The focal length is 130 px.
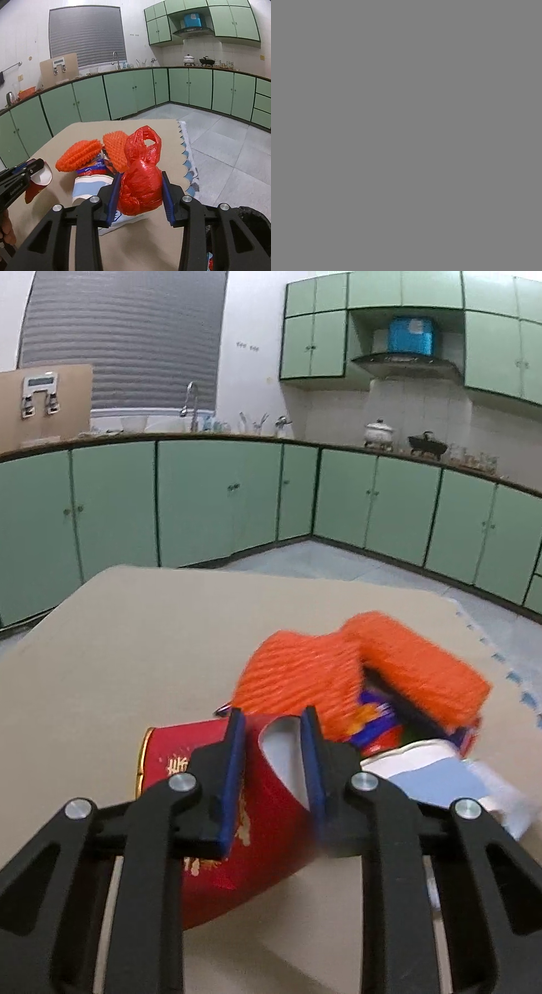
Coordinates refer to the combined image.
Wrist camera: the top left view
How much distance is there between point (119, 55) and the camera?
215.1cm

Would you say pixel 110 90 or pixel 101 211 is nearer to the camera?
pixel 101 211

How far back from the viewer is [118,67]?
7.133ft

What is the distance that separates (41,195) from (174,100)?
2.618 meters

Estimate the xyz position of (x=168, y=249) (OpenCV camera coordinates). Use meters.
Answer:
(0.043, 0.154, 0.118)

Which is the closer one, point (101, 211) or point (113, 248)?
point (101, 211)

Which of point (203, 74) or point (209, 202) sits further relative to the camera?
point (203, 74)

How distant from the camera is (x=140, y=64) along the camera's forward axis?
8.118 ft

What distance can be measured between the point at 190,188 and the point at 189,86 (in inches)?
90.10

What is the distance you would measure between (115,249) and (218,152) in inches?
47.74

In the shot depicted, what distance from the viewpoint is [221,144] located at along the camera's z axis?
1125 millimetres

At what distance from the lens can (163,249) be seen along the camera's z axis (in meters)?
0.118

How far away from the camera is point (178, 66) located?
2.090m

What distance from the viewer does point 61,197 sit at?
8.71 inches

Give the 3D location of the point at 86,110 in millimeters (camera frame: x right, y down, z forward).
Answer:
(-657, -343, 1622)

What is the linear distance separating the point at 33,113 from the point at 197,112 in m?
2.437

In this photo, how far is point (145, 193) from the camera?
0.099 meters
